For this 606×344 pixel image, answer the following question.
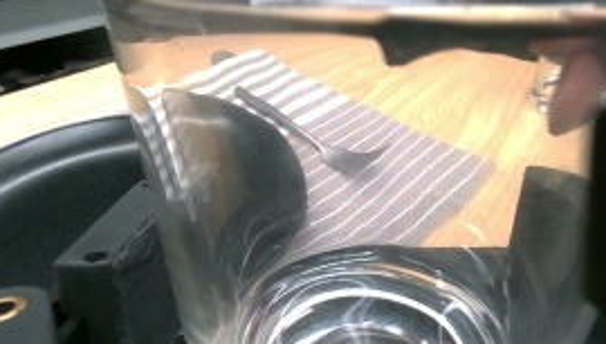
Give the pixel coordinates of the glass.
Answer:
(371, 185)

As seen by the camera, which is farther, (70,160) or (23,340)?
(70,160)

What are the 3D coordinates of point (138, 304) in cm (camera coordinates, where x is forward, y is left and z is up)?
(7.5, 2.5, -2.0)

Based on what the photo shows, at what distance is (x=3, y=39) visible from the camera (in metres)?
1.595

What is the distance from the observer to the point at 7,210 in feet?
0.967

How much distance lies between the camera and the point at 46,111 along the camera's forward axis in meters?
0.419

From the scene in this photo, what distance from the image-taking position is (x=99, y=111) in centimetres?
41.8

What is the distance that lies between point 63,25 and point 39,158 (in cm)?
160.4

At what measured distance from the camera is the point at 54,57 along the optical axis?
199.0cm

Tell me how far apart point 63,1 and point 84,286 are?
6.175 feet

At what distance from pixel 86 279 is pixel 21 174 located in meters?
0.284

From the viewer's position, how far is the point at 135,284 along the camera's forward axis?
0.245 feet

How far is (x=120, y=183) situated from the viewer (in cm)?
31.6

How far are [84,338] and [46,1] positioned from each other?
1.868 metres

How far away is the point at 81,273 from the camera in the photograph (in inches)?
2.78

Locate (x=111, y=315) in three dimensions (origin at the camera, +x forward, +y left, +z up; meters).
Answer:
(0.072, 0.028, -0.021)

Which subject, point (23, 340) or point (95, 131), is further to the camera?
point (95, 131)
